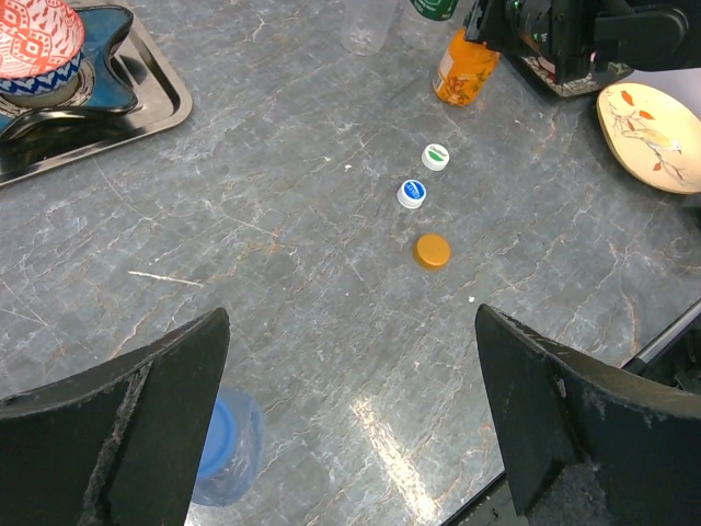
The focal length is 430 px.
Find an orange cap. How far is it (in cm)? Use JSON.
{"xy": [432, 251], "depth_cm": 46.3}
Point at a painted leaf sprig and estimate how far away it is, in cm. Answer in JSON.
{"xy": [645, 115], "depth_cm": 65.2}
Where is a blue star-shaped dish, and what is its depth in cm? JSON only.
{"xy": [104, 82], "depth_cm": 42.5}
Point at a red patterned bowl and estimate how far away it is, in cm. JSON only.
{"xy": [33, 38], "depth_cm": 43.3}
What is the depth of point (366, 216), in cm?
47.4
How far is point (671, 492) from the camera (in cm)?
6.1
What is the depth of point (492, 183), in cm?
53.5
